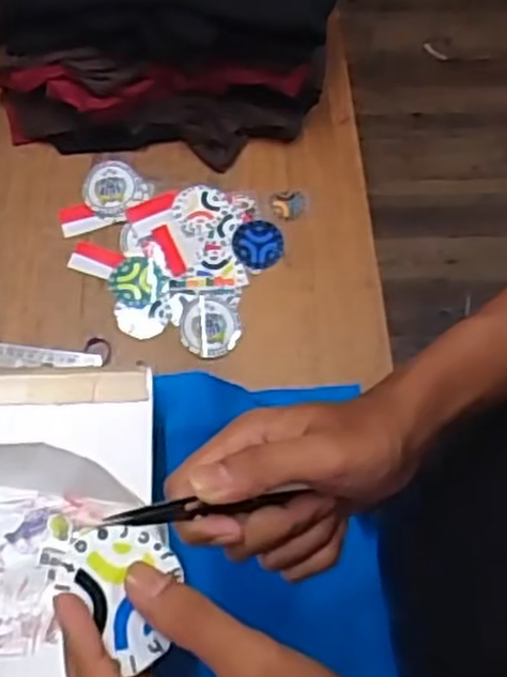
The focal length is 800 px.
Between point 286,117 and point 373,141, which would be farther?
point 373,141

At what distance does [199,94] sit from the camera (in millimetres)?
835

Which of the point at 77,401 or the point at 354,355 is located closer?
the point at 77,401

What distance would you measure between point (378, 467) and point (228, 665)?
0.11m

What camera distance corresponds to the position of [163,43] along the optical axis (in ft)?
2.54

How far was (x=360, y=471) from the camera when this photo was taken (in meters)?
0.38

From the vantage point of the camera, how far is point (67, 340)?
80.1 centimetres

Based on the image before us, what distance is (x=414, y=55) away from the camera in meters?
1.95

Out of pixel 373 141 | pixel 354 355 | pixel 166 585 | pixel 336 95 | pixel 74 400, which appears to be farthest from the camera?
pixel 373 141

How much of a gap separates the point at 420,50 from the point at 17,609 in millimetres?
1784

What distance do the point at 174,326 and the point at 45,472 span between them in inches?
10.62

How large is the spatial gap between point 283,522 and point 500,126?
5.599 feet

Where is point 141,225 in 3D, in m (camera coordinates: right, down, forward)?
(-0.118, -0.121, 0.833)

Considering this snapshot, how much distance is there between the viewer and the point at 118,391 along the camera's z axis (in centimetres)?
60.9

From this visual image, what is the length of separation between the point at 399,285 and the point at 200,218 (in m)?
0.94

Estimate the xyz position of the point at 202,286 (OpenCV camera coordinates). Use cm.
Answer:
(-5.2, -5.5, 81.7)

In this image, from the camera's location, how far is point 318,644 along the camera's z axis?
723mm

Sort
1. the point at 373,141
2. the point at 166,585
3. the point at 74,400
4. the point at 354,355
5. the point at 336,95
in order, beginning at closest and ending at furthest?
the point at 166,585 < the point at 74,400 < the point at 354,355 < the point at 336,95 < the point at 373,141

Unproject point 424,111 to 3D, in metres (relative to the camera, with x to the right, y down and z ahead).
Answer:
(0.412, -0.547, 1.869)

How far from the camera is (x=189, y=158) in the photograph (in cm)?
86.8

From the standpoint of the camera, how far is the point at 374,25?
194.2 cm

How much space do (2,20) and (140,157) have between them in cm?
19.8

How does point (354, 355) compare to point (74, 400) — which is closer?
point (74, 400)
